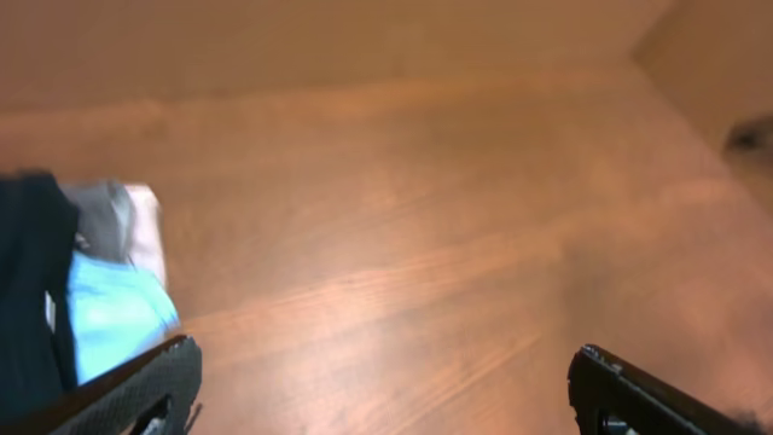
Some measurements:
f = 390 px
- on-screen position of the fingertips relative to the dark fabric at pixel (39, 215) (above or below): Below.
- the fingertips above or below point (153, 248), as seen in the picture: Below.
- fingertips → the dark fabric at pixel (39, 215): 0.404m.
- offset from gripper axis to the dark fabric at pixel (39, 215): Left 0.313m and down 0.079m.
